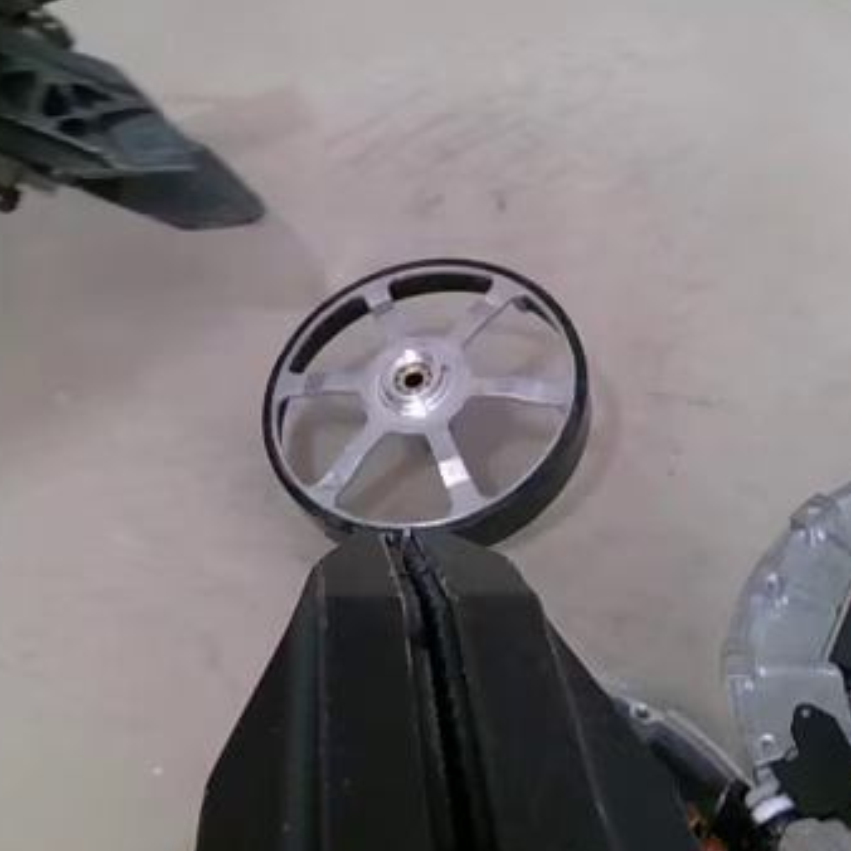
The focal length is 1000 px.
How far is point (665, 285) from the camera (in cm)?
29.3
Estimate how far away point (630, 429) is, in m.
0.261
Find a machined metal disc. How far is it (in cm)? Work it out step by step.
Location: (434, 381)
Endpoints: (268, 387), (587, 409)
Size in the image = sqrt((587 - 268)^2 + (409 - 387)^2) = 320 px
Real size ≈ 8.2 cm
Depth = focal length * real size / size in the image = 1000 * 8.2 / 320 = 25.6 cm
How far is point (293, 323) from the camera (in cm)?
30.8
